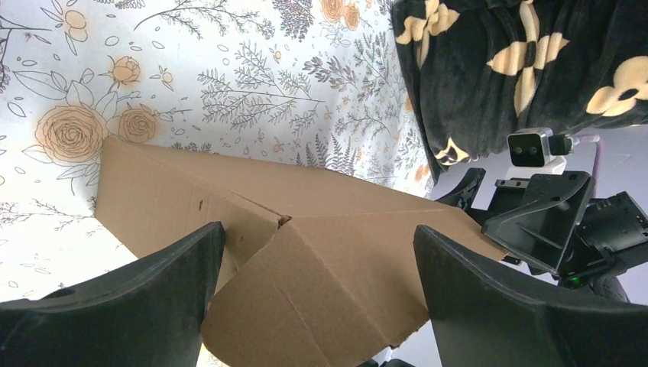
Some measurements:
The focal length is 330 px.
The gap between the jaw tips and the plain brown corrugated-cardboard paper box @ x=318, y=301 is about four centimetres.
